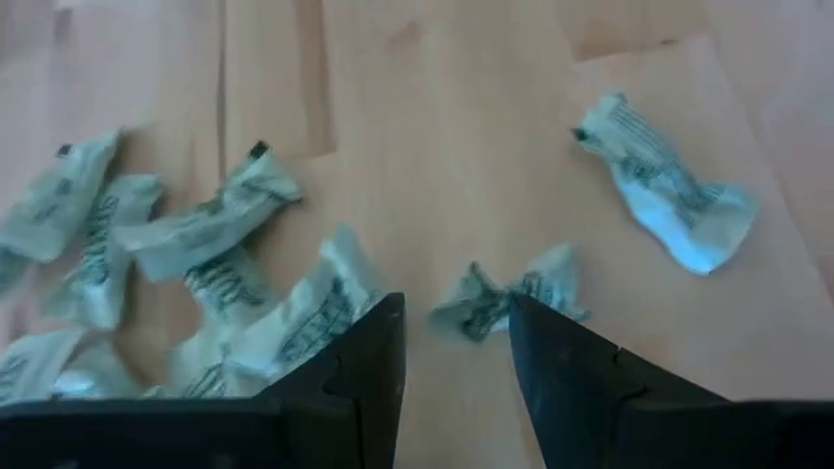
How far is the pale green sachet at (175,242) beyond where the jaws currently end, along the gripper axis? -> About 1.0 in.
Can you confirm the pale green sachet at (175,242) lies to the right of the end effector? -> No.
